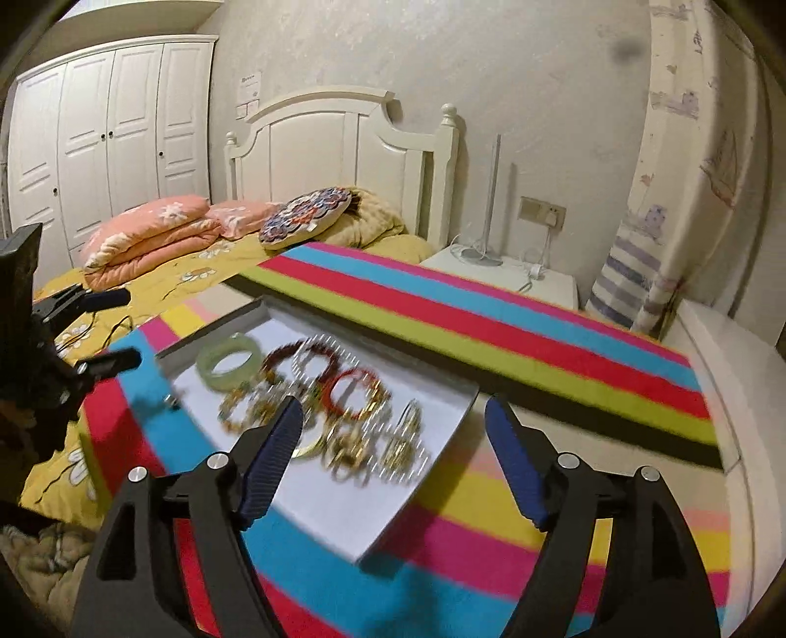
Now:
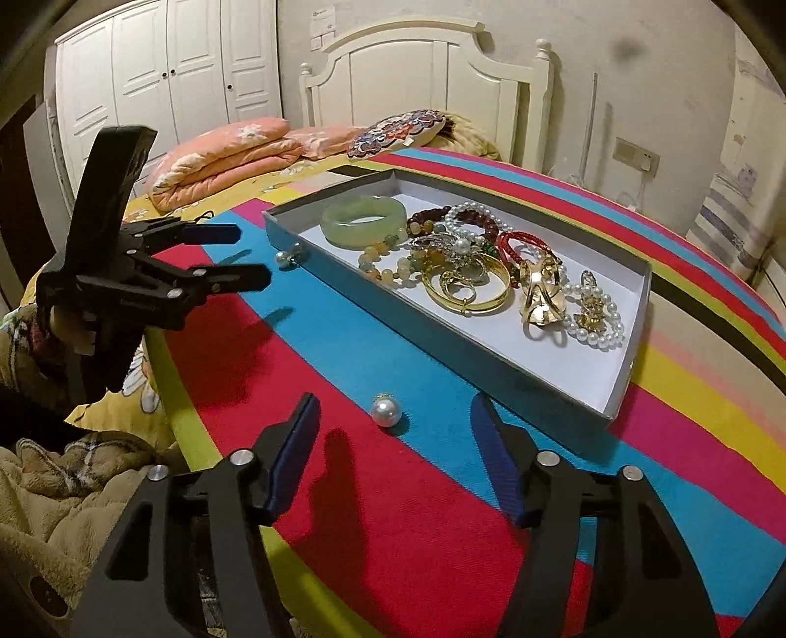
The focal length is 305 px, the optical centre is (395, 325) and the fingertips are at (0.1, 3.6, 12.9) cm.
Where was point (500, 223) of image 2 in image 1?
[343, 356]
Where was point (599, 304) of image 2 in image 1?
[403, 444]
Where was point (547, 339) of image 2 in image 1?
[351, 480]
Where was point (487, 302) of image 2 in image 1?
[307, 448]
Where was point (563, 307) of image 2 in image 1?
[367, 452]
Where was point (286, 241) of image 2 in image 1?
[168, 387]
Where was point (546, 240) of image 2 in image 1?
[382, 370]
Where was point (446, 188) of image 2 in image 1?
[305, 317]
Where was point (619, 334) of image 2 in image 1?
[422, 469]
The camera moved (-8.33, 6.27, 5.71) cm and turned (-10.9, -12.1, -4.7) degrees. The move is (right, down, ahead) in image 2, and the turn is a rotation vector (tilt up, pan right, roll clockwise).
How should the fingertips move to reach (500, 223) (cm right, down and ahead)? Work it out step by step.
Same point in image 1: (343, 356)
Lens distortion: too large to triangulate
Depth by eye ≈ 25.7 cm
Right of the camera ≈ 9.7 cm
Down from the camera ≈ -9.4 cm
From the fingertips = (right, down, depth) - fingertips = (9.7, -9.4, 25.7) - (0.1, 3.6, 12.9) = (9.6, -13.0, 12.8) cm
If I closed now, would that point be between the fingertips? no
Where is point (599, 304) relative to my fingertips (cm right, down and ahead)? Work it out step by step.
Same point in image 1: (403, 444)
Lens distortion: too large to triangulate
Depth by eye ≈ 16.3 cm
Right of the camera ≈ 13.1 cm
Down from the camera ≈ -1.4 cm
From the fingertips = (right, down, depth) - fingertips = (13.1, -1.4, 16.3) - (0.1, 3.6, 12.9) = (13.0, -5.0, 3.4) cm
If I closed now, would that point be between the fingertips? no
